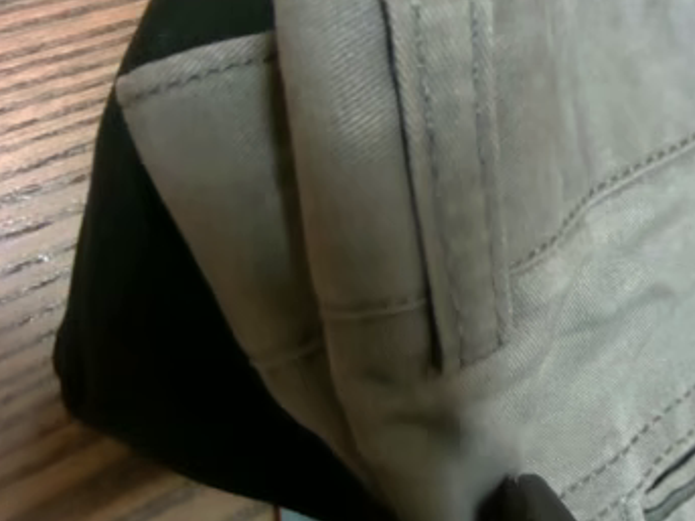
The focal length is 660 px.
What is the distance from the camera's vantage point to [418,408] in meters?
0.085

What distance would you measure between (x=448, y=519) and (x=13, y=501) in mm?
76

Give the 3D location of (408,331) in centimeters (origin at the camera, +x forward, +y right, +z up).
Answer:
(8.5, 0.8, -0.9)

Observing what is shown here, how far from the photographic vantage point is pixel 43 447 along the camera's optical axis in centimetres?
11.9

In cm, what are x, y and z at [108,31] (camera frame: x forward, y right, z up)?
(13.0, -4.3, 4.2)

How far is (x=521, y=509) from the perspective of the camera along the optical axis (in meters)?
0.078

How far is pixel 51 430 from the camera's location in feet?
0.392

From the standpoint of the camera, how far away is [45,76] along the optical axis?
0.414 ft

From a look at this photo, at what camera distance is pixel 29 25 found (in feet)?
0.416

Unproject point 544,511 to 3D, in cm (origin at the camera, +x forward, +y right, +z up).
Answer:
(7.5, 2.3, -3.0)

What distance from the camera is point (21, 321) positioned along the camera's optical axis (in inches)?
4.75

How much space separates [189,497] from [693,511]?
9.6 cm

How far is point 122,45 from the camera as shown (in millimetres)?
131

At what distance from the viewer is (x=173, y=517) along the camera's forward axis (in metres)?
0.124
